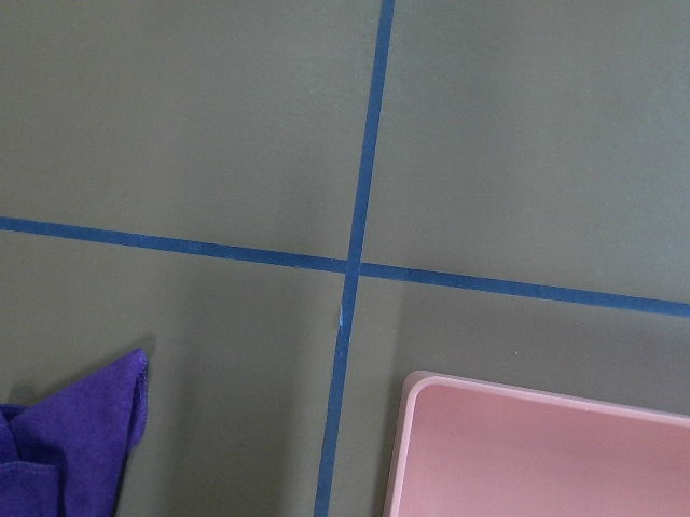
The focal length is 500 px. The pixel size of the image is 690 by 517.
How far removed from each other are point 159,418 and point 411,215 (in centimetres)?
23.9

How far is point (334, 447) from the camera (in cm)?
36.0

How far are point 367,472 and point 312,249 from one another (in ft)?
0.55

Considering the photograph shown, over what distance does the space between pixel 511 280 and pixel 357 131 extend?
0.16m

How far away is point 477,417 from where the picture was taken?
0.36m

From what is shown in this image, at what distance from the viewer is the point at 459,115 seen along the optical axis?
380 millimetres

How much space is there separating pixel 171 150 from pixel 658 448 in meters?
0.42

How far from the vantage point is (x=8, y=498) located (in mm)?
328

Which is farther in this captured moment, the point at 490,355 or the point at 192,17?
the point at 192,17

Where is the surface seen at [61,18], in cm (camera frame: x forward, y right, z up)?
(39.2, -22.5, 18.8)

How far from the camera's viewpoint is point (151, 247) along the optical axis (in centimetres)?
37.6

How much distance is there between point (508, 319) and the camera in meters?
0.37

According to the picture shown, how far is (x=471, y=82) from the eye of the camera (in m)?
0.38

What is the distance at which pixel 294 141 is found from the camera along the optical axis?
0.38m

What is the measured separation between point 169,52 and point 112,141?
8.3 cm

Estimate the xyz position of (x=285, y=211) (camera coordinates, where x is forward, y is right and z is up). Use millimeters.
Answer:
(376, -46, 34)

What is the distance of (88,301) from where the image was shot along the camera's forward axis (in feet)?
1.23

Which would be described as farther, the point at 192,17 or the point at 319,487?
the point at 192,17

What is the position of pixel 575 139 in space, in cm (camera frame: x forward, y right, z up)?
(37.7, 17.3, 8.9)

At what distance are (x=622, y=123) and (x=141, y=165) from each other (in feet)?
1.21
